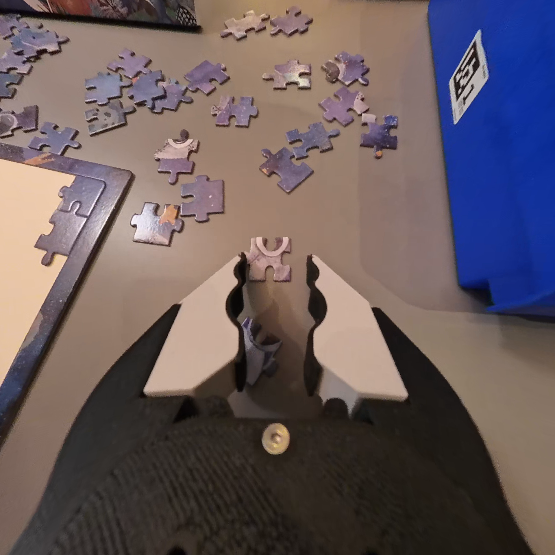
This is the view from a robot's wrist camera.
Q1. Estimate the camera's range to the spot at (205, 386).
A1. Approx. 64 millimetres.

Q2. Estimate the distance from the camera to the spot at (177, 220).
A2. Approx. 168 millimetres.

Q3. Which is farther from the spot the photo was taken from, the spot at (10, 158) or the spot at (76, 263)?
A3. The spot at (10, 158).

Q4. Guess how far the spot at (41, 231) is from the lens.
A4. Approx. 171 millimetres.

